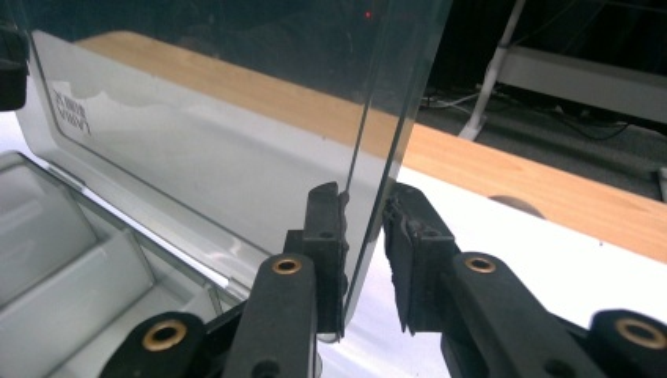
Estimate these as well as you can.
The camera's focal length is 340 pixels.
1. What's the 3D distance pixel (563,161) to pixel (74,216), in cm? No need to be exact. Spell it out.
one hundred sixty-nine centimetres
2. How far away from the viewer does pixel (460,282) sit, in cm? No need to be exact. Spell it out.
six centimetres
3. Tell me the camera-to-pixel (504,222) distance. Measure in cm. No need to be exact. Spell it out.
twenty-two centimetres
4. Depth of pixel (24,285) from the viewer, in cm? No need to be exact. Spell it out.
sixteen centimetres
